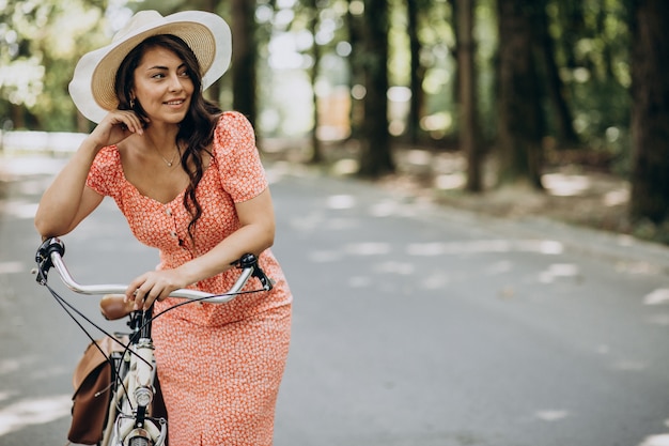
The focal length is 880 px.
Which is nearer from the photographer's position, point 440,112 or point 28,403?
point 28,403

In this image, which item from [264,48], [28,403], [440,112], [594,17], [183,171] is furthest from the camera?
[440,112]

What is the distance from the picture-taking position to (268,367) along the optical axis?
9.51 ft

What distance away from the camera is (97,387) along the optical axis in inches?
124

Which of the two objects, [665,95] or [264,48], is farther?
[264,48]

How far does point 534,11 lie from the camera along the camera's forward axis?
16.2 metres

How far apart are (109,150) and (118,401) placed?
0.86 m

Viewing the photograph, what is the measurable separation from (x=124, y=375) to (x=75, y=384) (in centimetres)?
31

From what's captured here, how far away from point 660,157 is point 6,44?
1118 centimetres

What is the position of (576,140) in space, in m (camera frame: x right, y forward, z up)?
(7.11, 25.73, 2.42)

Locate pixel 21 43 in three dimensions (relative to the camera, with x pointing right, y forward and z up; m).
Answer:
(-5.67, 15.90, 3.26)

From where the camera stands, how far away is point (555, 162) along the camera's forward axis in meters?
22.6

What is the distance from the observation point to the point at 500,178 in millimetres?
16266

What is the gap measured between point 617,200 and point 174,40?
13.8m

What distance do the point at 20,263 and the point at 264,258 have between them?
7.79 m

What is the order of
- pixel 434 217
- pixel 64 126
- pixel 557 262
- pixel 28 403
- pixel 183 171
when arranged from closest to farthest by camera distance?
pixel 183 171, pixel 28 403, pixel 557 262, pixel 434 217, pixel 64 126

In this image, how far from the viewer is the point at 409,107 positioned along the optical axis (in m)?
32.4

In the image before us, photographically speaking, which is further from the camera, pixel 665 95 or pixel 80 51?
pixel 80 51

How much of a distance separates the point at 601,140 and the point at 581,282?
16369mm

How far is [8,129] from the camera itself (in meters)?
20.5

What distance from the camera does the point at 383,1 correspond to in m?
21.2

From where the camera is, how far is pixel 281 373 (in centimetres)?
300

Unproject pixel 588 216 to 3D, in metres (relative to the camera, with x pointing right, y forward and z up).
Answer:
(3.87, 13.36, 0.10)
